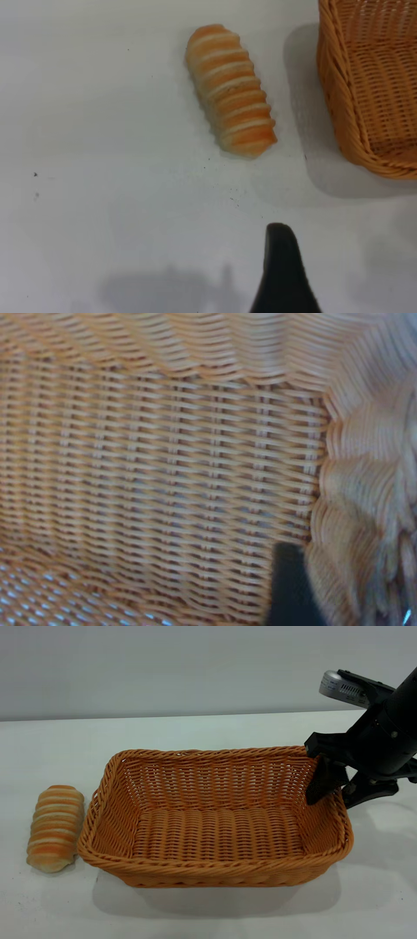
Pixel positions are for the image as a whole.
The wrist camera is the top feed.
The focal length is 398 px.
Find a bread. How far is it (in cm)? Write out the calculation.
Position in the image: (230, 98)
Endpoints: (203, 27), (257, 156)
Size in the image = √((257 - 203)² + (156 - 27)²) = 140 px
Actual size ≈ 14.7 cm
Depth = focal length · actual size / size in the image = 398 · 14.7 / 140 = 41.8 cm
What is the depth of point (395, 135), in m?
0.430
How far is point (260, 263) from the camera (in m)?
0.101
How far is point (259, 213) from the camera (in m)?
0.400
